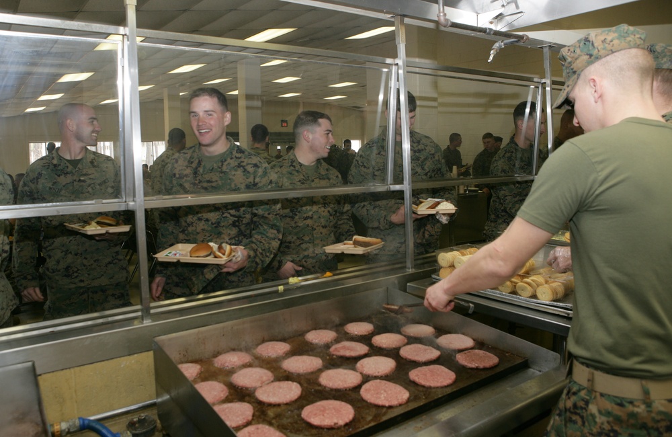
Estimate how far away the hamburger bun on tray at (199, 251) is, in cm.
187.0
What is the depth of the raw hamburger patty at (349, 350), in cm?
162.3
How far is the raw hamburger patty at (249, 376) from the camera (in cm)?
143.7
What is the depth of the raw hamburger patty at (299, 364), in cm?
152.4
